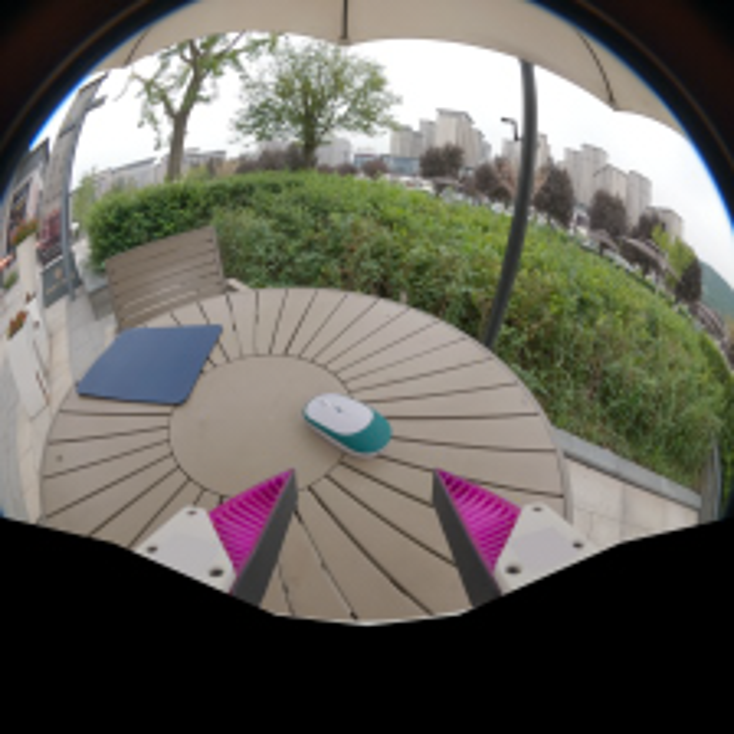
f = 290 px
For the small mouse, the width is 47 millimetres.
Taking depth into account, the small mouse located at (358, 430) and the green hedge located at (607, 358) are 1798 millimetres apart.
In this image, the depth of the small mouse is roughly 282 millimetres.
